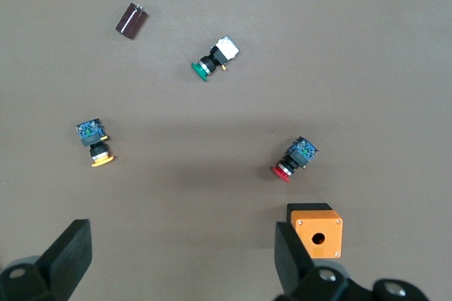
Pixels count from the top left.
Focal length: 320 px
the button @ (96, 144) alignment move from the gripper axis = 175 millimetres to the left, then 35 millimetres down
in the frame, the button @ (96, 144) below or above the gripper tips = above
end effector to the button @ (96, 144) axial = 373 millimetres
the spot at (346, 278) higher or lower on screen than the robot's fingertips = lower
